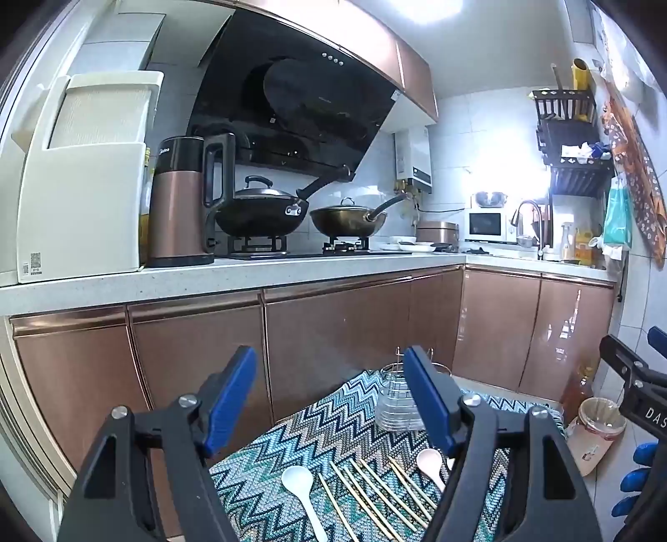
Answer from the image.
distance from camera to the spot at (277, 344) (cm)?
51.6 cm
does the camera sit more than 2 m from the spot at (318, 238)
No
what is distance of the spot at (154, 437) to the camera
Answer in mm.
60 mm
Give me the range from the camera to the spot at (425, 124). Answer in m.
1.345 m
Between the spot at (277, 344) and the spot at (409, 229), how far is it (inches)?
63.0 in
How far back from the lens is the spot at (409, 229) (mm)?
1850 mm
